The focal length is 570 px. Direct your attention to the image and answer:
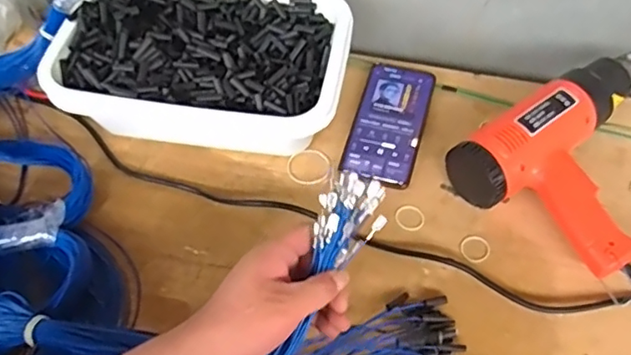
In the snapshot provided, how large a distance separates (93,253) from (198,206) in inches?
4.28

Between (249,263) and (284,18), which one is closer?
(249,263)

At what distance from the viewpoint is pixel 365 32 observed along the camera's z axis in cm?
77.2

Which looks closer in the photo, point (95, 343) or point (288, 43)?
point (95, 343)

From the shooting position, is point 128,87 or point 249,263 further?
point 128,87

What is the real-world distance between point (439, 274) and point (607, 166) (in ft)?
0.78

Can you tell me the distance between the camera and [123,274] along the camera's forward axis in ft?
1.81

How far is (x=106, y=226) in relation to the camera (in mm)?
584

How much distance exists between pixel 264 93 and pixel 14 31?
38.1 centimetres

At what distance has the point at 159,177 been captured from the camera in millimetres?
623

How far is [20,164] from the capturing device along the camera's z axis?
614mm

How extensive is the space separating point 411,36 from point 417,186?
25.3cm

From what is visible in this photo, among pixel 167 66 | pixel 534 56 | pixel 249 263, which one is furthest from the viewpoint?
pixel 534 56

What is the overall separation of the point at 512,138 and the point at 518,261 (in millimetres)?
120

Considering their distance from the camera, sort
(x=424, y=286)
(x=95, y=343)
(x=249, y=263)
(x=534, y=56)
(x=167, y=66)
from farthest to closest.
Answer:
1. (x=534, y=56)
2. (x=167, y=66)
3. (x=424, y=286)
4. (x=95, y=343)
5. (x=249, y=263)

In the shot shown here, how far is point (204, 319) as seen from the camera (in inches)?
16.32

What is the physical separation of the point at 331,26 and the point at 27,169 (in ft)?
1.18

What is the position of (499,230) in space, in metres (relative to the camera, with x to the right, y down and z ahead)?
(0.187, 0.055, 0.562)

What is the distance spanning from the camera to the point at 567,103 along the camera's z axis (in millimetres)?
567

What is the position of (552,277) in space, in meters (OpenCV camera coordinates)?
(0.230, 0.097, 0.530)

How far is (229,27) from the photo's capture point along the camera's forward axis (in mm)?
643

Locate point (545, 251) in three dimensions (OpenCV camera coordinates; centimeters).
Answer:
(22.9, 7.3, 54.6)

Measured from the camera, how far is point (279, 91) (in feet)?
1.91
